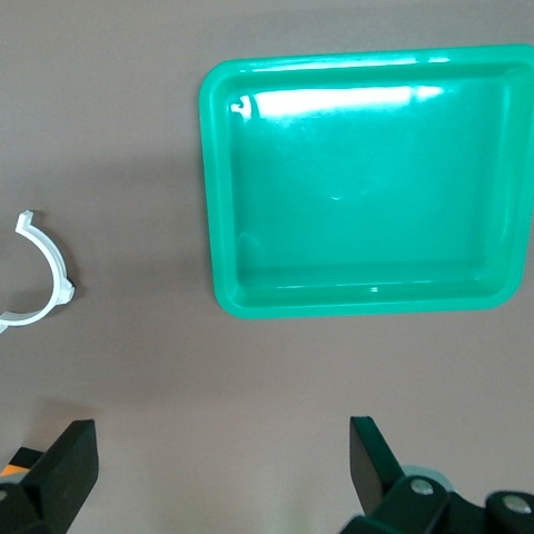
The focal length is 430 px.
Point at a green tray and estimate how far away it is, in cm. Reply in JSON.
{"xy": [372, 178], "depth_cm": 45.5}
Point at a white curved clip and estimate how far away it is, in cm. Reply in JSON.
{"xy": [62, 292], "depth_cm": 48.3}
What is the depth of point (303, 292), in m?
0.491
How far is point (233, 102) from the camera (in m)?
0.432
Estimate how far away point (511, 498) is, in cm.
9.6
